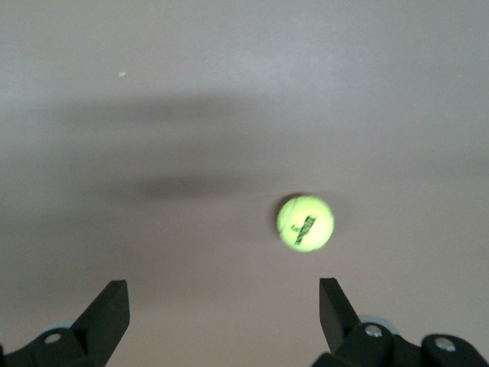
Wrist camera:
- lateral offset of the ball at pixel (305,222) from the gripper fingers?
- 0.08m right.
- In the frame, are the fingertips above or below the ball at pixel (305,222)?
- Below.
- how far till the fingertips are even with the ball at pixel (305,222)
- 0.21m.
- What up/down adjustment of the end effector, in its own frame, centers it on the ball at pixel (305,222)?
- 0.03m down.
